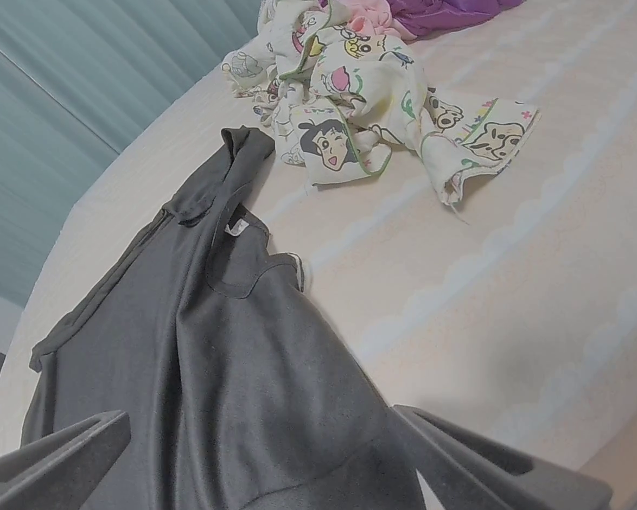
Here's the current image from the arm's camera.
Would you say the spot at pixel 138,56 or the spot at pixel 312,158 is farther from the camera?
The spot at pixel 138,56
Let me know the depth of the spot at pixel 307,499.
10.7 cm
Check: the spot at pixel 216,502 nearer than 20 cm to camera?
Yep
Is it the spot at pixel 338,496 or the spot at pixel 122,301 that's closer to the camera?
The spot at pixel 338,496
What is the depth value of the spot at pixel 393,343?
14.8 cm
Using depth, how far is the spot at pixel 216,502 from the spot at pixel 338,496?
6.9 cm
